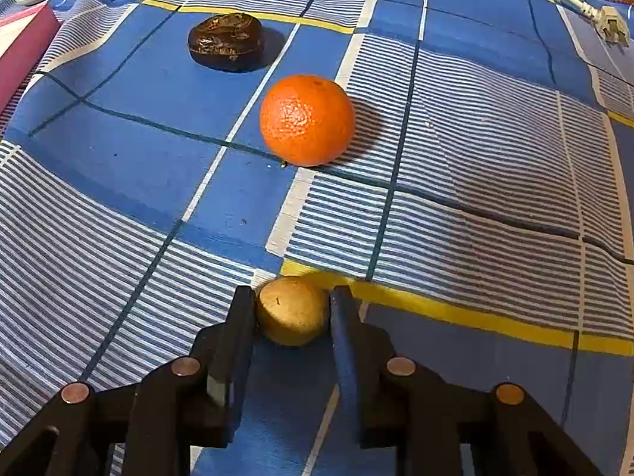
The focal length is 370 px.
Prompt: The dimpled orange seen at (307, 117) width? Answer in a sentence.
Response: My estimate is 38 mm.

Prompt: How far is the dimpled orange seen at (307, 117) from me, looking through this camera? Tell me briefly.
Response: Maybe 138 mm.

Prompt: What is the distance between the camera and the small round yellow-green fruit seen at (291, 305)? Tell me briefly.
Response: About 114 mm.

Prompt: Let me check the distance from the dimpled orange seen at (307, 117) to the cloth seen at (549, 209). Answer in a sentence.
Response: My estimate is 119 mm.

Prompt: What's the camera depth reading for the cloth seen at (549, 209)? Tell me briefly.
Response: Maybe 140 mm.

